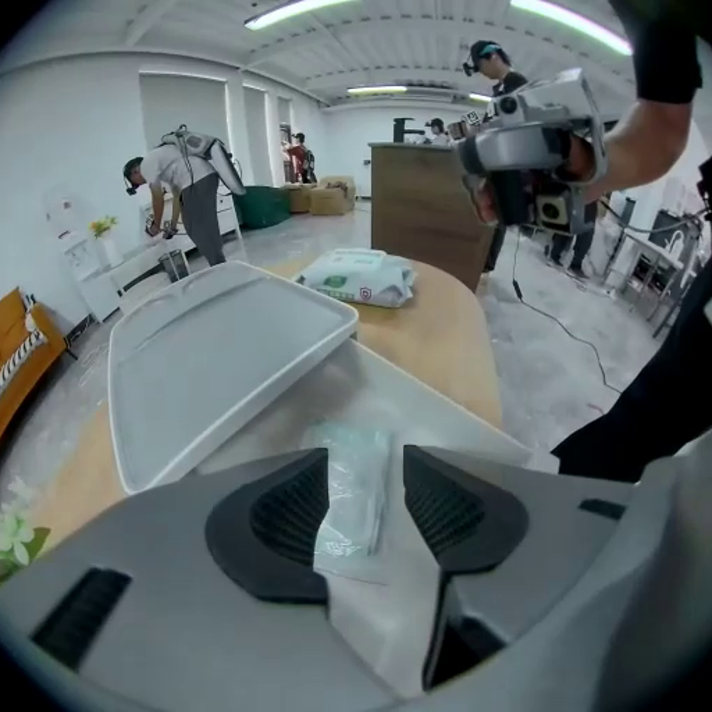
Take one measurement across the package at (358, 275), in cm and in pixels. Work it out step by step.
Real size ~ 18.3 cm
Endpoints: (306, 268), (414, 283)
Size in the image = sqrt((414 - 306)**2 + (283 - 268)**2) = 109 px
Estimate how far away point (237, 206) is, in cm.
246.6
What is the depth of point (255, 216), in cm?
265.9
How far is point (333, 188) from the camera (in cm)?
300.1
